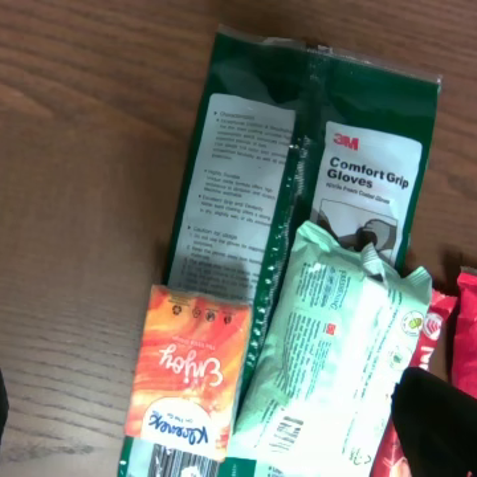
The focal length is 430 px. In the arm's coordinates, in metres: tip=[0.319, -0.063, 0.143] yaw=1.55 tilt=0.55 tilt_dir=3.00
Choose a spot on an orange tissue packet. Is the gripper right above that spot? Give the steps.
Orange tissue packet: pixel (188, 369)
Spot straight below the gripper: (178, 331)
Offset right in the image ≈ 0.005 m
Offset up in the image ≈ -0.018 m
Image right, in the arm's axes = (cos(yaw), sin(yaw)) = (cos(1.55), sin(1.55)) = (0.021, 1.000)
Image up, in the arm's axes = (-sin(yaw), cos(yaw)) = (-1.000, 0.021)
Move = offset right × image right + offset up × image up = 0.005 × (0.021, 1.000) + (-0.018) × (-1.000, 0.021) = (0.018, 0.005) m
Target = tip + move = (0.319, -0.063) + (0.018, 0.005) = (0.337, -0.058) m
Distance to move = √(0.018² + 0.005²) = 0.019 m
Lined up (within 0.02 m)? 0.019 < 0.02, so yes
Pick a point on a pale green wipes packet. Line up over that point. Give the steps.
Pale green wipes packet: pixel (350, 310)
Spot straight below the gripper: (178, 331)
Offset right in the image ≈ 0.087 m
Offset up in the image ≈ 0.010 m
Image right, in the arm's axes = (cos(yaw), sin(yaw)) = (cos(1.55), sin(1.55)) = (0.021, 1.000)
Image up, in the arm's axes = (-sin(yaw), cos(yaw)) = (-1.000, 0.021)
Move = offset right × image right + offset up × image up = 0.087 × (0.021, 1.000) + 0.010 × (-1.000, 0.021) = (-0.008, 0.087) m
Target = tip + move = (0.319, -0.063) + (-0.008, 0.087) = (0.311, 0.024) m
Distance to move = √((-0.008)² + 0.087²) = 0.087 m
Lined up before the move (within 0.02 m)? 0.087 ≥ 0.02, so no
